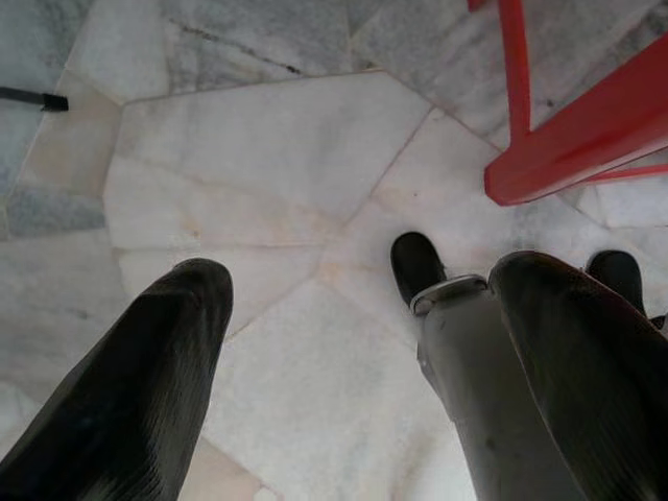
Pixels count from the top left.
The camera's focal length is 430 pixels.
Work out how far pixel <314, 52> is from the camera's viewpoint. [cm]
64.8 cm.

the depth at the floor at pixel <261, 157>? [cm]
65.9 cm.

